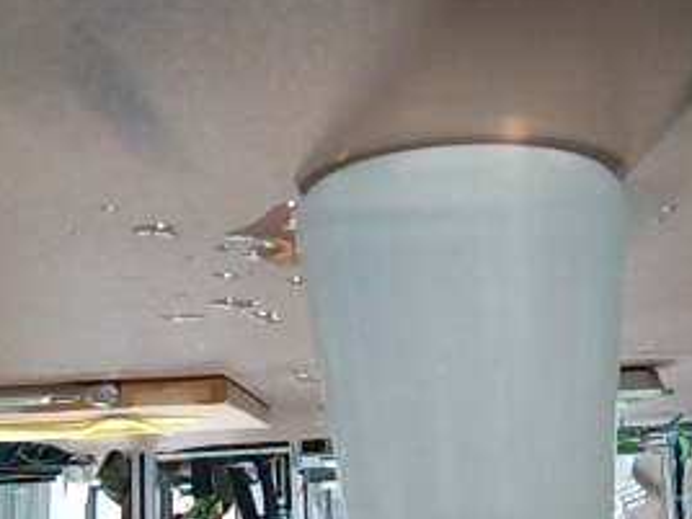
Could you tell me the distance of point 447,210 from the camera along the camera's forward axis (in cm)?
18.6

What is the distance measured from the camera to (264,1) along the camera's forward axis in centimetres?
12.9

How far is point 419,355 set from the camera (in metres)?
0.186

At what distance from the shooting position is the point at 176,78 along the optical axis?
15.4 centimetres

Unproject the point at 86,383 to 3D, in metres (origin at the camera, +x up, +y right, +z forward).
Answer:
(-0.073, -0.151, 0.605)

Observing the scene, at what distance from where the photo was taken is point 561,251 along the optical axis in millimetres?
187

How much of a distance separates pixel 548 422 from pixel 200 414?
0.514 meters

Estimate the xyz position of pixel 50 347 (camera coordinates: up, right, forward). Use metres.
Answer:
(-0.038, -0.129, 0.453)

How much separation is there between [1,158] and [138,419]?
0.491 metres

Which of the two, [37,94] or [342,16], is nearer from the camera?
[342,16]

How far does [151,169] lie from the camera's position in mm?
199

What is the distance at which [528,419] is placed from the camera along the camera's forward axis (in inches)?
7.12

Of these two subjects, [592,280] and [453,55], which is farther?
[592,280]

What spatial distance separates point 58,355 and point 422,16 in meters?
0.377

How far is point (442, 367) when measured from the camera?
0.184 m

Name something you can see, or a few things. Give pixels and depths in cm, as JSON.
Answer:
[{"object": "bottle", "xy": [458, 388], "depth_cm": 18.3}]

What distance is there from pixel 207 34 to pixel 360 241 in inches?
2.66

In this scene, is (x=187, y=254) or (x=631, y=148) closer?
(x=631, y=148)
